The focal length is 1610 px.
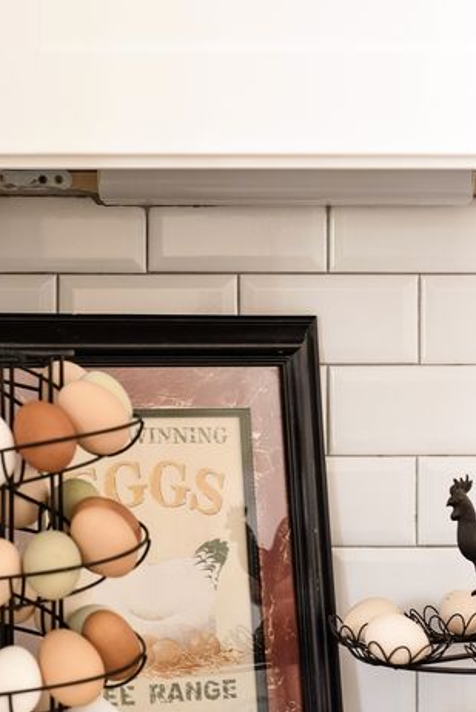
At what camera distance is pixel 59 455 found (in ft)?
4.21

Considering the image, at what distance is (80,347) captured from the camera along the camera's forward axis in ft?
5.15

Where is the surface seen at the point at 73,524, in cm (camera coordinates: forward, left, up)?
(131, 13, -14)

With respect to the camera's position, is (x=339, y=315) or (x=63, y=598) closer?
(x=63, y=598)

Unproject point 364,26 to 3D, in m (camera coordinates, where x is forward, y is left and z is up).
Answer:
(1.37, -0.11, 0.28)

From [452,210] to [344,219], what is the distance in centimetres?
11

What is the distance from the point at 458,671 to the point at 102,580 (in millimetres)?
349

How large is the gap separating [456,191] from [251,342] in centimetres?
25

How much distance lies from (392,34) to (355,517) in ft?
1.74

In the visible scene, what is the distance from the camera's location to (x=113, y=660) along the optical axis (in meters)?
1.32

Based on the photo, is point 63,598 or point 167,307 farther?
point 167,307

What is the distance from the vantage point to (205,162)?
4.53 ft

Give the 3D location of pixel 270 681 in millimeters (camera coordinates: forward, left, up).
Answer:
(1569, -32, -318)

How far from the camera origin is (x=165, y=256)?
1681 mm

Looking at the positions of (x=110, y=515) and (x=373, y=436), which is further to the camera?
(x=373, y=436)

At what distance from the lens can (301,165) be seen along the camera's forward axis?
1379 millimetres

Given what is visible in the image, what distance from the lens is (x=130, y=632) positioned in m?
1.34

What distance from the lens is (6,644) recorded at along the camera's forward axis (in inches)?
54.7

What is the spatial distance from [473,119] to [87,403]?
0.41 metres

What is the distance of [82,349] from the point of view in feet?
5.16

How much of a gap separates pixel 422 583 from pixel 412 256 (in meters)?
0.34
